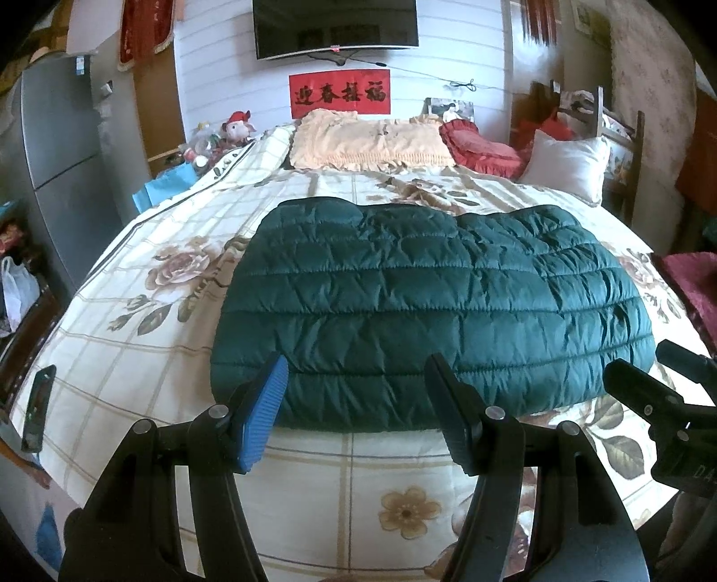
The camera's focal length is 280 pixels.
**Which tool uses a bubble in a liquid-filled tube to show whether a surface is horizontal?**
A spirit level

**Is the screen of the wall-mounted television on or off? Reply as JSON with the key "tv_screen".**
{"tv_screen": "off"}

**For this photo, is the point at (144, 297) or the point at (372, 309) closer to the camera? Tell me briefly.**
The point at (372, 309), I think.

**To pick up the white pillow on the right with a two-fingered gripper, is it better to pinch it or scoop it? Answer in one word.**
Pinch

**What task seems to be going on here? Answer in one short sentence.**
A dark green quilted item is being folded or laid out on a bed.

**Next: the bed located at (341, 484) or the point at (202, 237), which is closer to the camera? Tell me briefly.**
Looks like the bed located at (341, 484).

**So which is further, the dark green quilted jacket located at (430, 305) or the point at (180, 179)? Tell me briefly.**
the point at (180, 179)

